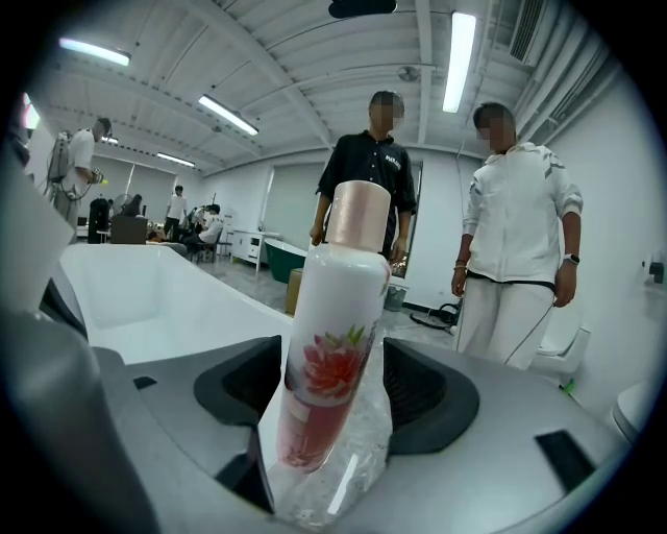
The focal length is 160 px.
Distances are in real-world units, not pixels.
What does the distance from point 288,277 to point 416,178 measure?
2747mm

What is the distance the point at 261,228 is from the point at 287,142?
2.021 meters

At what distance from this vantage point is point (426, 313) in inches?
84.09

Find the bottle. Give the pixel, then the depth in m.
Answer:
(334, 333), 0.066 m

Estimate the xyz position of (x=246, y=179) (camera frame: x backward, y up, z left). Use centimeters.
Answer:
(-355.8, 219.4, 229.1)

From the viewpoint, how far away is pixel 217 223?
102.62 inches

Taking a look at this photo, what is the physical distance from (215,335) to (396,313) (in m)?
2.086

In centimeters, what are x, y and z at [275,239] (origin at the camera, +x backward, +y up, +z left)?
(-318.5, 50.1, 121.8)

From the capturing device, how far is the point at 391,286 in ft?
7.494

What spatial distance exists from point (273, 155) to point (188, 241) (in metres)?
2.586

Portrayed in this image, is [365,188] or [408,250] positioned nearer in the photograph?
[365,188]

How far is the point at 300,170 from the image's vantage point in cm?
311.0

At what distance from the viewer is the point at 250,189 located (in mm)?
3498

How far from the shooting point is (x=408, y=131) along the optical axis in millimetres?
1963

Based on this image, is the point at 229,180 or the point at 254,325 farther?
the point at 229,180

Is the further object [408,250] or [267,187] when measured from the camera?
[267,187]

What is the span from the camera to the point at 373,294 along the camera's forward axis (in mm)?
68

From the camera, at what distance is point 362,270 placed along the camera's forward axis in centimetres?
6.7
